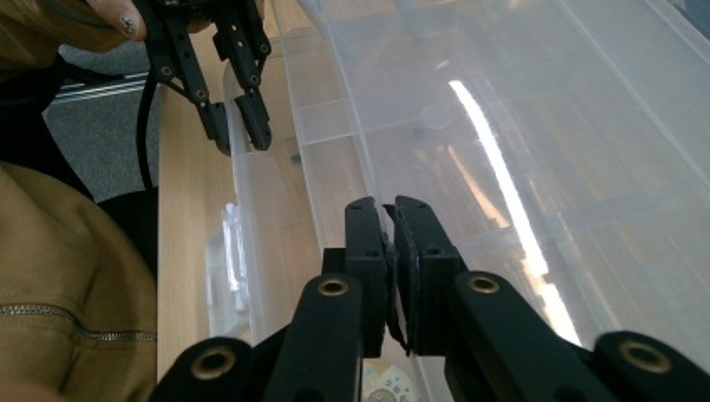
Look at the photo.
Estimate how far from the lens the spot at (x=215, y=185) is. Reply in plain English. Seen from the camera, the spot at (x=215, y=185) lies at a depth of 33.0 centimeters.
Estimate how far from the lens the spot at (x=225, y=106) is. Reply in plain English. Seen from the camera, the spot at (x=225, y=106) lies at a depth of 24.3 centimeters.
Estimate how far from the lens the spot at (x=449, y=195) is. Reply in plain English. Seen from the camera, the spot at (x=449, y=195) lies at a depth of 24.2 centimeters.
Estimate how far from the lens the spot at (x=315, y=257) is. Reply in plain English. Seen from the camera, the spot at (x=315, y=257) lies at a depth of 29.1 centimeters.
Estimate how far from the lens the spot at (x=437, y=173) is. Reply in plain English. Seen from the camera, the spot at (x=437, y=173) lies at a depth of 24.9 centimeters.
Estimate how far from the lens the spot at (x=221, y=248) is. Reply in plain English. Seen from the camera, the spot at (x=221, y=248) lies at a depth of 23.1 centimeters.
